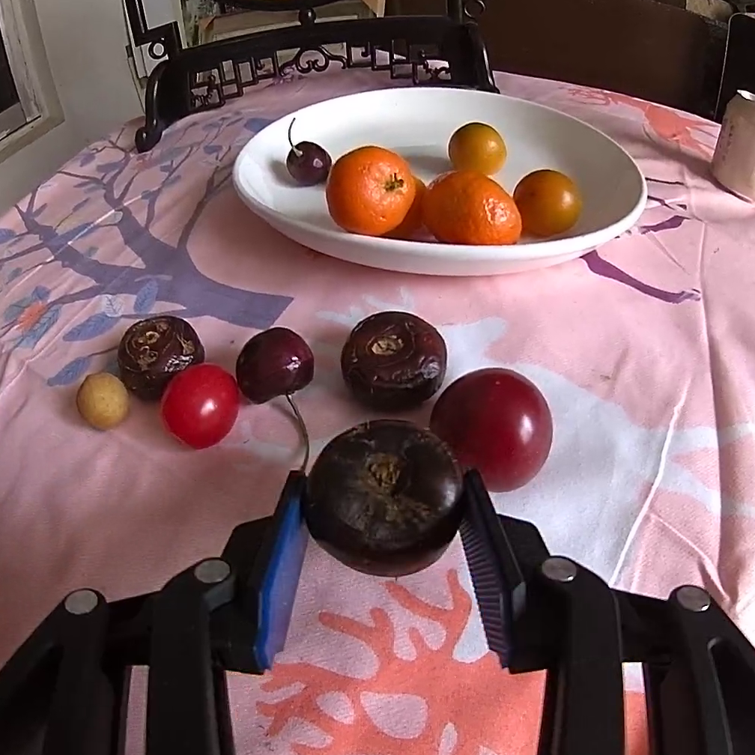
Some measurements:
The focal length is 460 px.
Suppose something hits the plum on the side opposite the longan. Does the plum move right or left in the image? Left
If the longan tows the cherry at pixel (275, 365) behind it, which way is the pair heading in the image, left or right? Left
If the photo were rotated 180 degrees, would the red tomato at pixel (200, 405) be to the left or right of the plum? Right
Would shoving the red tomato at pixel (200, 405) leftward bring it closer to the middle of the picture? No
